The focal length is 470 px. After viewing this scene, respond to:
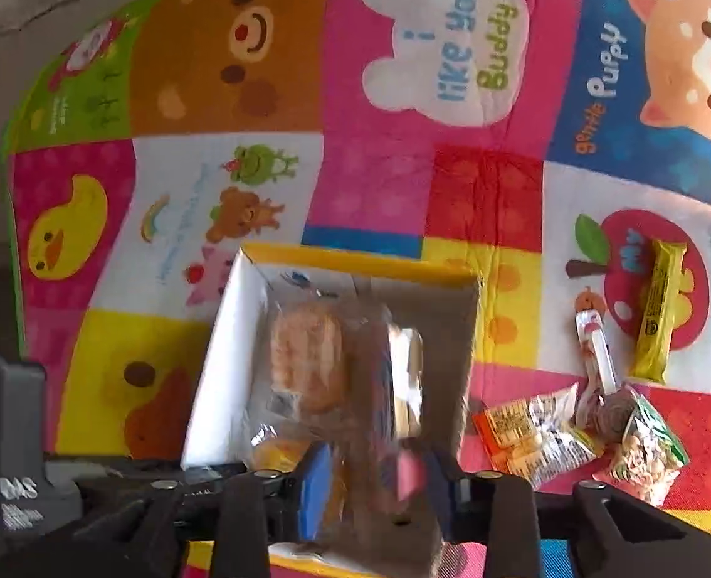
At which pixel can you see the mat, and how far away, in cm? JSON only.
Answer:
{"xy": [371, 45], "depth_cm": 34.2}

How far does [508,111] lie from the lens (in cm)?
36.1

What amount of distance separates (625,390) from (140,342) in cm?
39.3

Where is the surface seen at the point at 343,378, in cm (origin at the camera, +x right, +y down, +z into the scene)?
(-0.8, 5.8, 30.2)

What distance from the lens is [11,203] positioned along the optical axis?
0.47m

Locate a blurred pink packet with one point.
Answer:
(410, 475)

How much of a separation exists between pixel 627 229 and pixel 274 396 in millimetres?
325

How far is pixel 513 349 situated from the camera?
1.104 ft

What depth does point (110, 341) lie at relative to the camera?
0.38 metres

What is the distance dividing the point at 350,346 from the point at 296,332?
37mm

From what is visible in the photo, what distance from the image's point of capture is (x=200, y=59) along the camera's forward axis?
37.2 centimetres

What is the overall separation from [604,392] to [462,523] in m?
0.27

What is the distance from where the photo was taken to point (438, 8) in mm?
314

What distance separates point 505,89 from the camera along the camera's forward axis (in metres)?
0.35

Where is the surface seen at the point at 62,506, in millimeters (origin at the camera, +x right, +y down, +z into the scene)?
(-121, 84, 150)

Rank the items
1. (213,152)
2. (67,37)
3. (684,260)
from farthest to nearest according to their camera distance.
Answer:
(67,37), (213,152), (684,260)

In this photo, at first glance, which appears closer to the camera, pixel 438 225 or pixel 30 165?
pixel 438 225

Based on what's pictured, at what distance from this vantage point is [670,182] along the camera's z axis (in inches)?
14.39

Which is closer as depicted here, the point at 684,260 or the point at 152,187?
the point at 684,260
